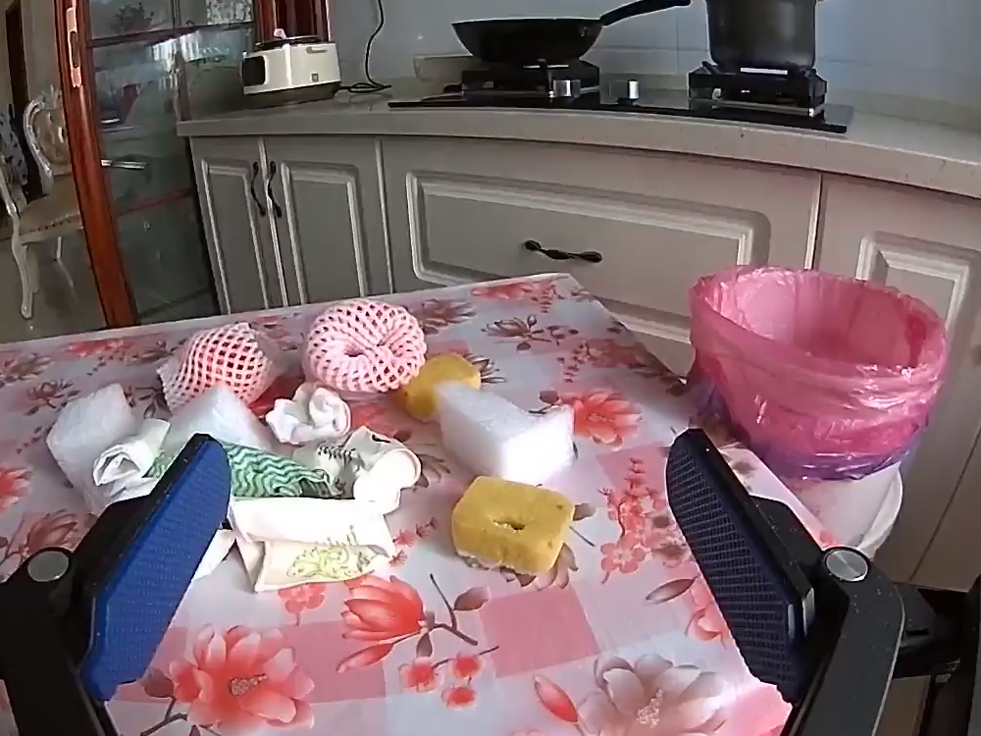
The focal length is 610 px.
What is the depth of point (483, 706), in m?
0.250
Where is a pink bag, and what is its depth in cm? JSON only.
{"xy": [819, 366], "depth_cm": 37.5}
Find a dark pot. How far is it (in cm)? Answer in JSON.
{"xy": [759, 11], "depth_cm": 78.0}
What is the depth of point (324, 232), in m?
1.274
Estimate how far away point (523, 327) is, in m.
0.658
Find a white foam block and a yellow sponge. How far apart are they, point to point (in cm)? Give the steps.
White foam block: at (503, 441), depth ≈ 39.4 cm
Yellow sponge: at (503, 525), depth ≈ 34.0 cm
Offset across the image ≈ 3.9 cm
Depth offset = 39.4 - 34.0 = 5.4 cm
Straight-line distance = sqrt(offset across the image^2 + depth offset^2) = sqrt(3.9^2 + 5.4^2) = 6.7 cm
